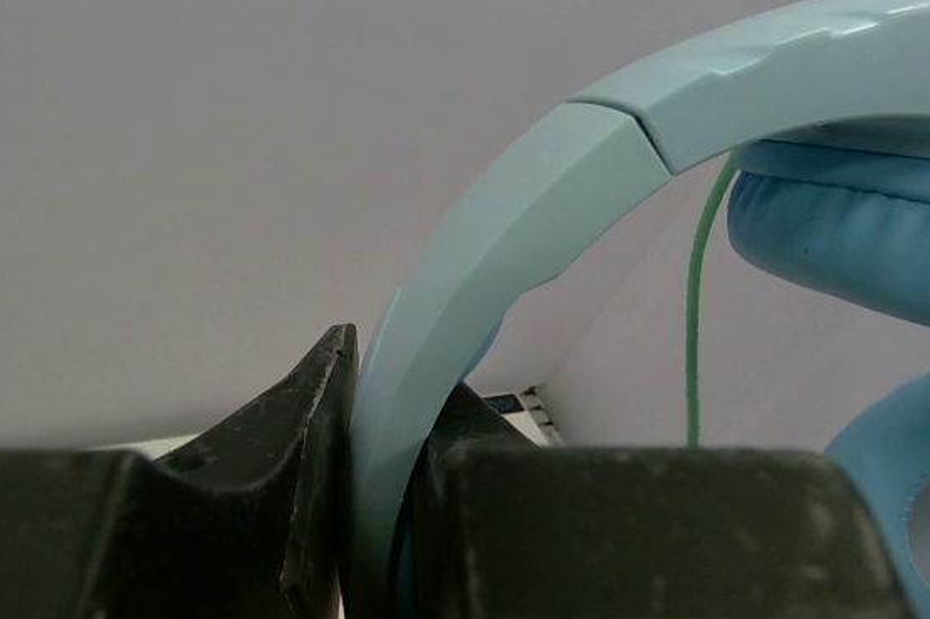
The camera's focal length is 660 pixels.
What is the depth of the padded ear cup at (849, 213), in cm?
9.9
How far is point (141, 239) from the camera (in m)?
0.542
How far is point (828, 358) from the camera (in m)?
0.704
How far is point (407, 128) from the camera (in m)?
0.575
